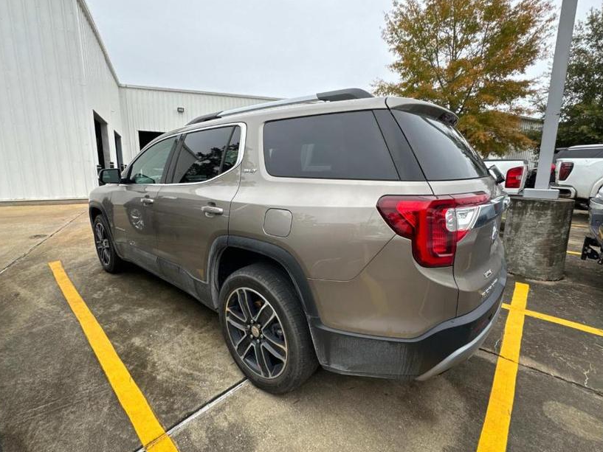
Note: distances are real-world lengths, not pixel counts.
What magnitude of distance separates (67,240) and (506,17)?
13.2m

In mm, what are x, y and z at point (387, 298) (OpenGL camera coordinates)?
(406, -342, -1464)

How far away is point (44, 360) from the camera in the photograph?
2321 mm

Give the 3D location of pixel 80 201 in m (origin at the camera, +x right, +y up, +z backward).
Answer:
(-7.40, 0.83, -10.25)

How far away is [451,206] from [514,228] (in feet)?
10.8

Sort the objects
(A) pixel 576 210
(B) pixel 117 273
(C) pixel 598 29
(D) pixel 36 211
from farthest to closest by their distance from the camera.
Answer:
1. (C) pixel 598 29
2. (A) pixel 576 210
3. (D) pixel 36 211
4. (B) pixel 117 273

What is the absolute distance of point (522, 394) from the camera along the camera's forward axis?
6.72 feet

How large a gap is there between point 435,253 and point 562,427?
1390mm

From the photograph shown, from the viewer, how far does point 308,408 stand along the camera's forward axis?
192 centimetres

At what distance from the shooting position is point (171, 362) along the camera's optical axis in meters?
2.31

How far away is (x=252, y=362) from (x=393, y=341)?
1.04 meters

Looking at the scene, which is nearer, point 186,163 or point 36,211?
point 186,163

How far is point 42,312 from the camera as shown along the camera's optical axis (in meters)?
3.05

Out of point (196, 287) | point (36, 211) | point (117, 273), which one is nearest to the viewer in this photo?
point (196, 287)

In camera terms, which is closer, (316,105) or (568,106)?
(316,105)

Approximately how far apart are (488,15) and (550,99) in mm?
8222

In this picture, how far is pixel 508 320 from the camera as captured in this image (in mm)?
2962

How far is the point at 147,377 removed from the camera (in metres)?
2.14

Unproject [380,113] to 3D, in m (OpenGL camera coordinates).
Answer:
(0.41, 0.59, -1.59)

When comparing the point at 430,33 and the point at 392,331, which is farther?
the point at 430,33

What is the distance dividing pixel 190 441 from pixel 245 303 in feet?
2.52

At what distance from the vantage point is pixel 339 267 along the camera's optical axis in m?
1.52

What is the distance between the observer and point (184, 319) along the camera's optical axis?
2912 millimetres
